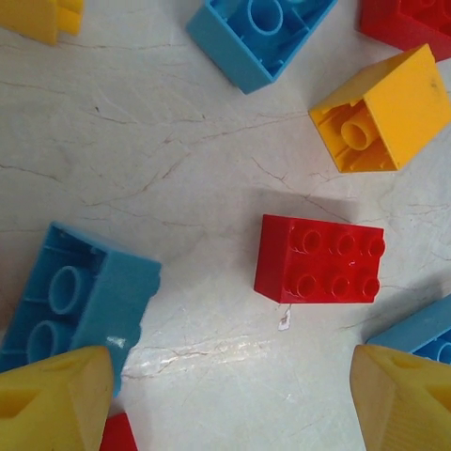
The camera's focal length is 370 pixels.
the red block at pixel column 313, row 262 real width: 3.1 centimetres
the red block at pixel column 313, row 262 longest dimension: 5.0 centimetres
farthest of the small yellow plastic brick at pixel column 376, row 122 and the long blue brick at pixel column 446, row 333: The long blue brick
